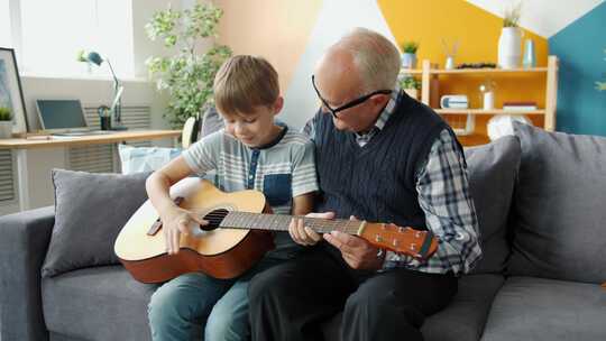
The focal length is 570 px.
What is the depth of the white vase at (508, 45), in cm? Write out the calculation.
Edge pixels: (510, 26), (509, 68)
Physical span ~ 33.3 cm
Apparent span = sqrt((510 - 509)**2 + (68 - 26)**2) = 42 px
Distance from the camera = focal length * physical span / apparent span = 570 * 33.3 / 42 = 451.9 cm
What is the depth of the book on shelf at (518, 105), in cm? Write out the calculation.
Edge pixels: (502, 106), (537, 106)
Physical span ~ 27.9 cm
Apparent span = 537 - 502 = 35 px
Distance from the camera = focal length * physical span / apparent span = 570 * 27.9 / 35 = 454.4 cm
